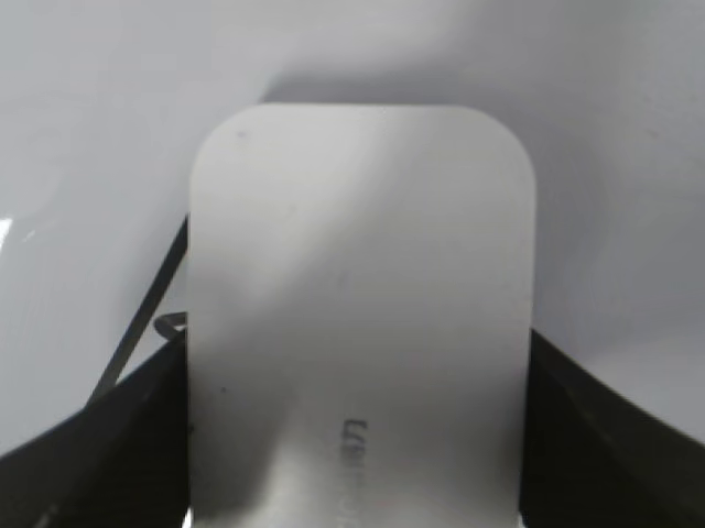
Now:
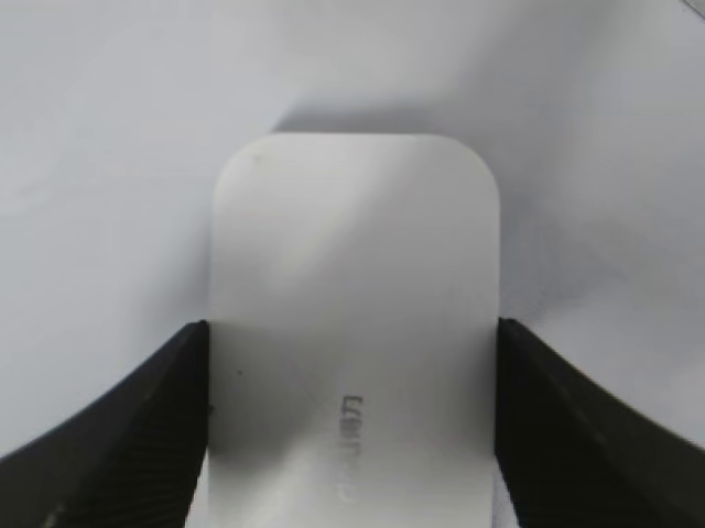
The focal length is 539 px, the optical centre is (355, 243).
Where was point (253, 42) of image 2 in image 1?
out of view
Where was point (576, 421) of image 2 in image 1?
on the gripper
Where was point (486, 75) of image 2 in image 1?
out of view
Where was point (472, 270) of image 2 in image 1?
[330, 155]
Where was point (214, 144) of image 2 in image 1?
[78, 70]
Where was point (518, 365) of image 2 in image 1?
on the gripper
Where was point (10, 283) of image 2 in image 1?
out of view
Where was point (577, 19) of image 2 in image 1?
out of view
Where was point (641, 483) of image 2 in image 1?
on the gripper
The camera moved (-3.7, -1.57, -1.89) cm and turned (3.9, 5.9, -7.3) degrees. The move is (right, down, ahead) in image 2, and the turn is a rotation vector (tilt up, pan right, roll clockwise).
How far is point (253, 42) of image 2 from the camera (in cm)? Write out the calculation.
Match in image 1: out of view, so can't triangulate
Depth ≈ 14.4 cm
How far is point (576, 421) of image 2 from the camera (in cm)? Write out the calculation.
Match in image 1: it moves with the camera, so can't triangulate
Depth ≈ 8.1 cm
